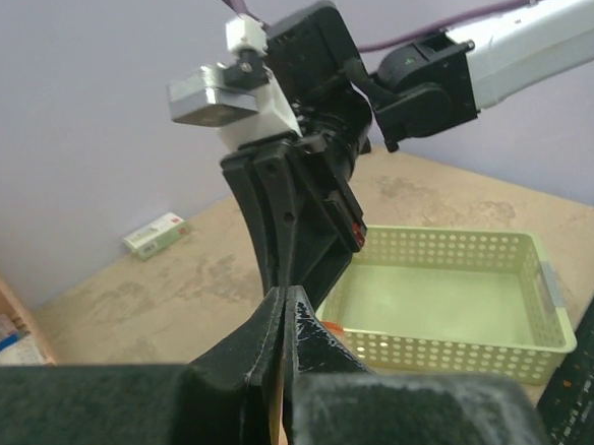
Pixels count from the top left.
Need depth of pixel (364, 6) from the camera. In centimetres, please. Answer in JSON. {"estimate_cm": 91.3}
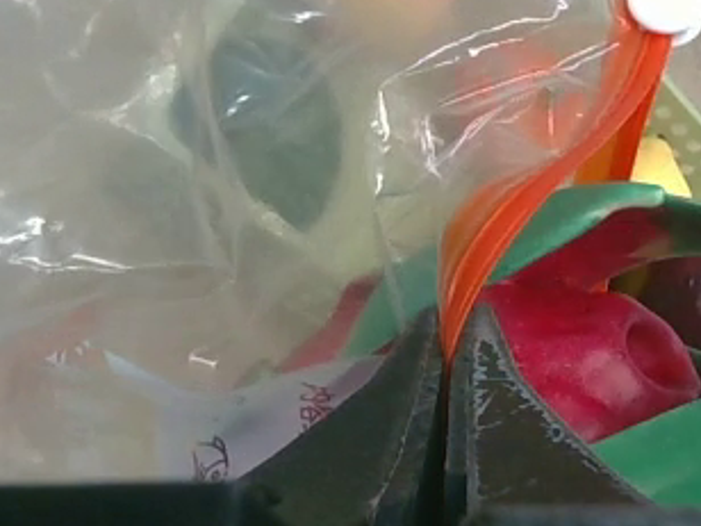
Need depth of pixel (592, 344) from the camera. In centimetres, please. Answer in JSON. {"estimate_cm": 16.2}
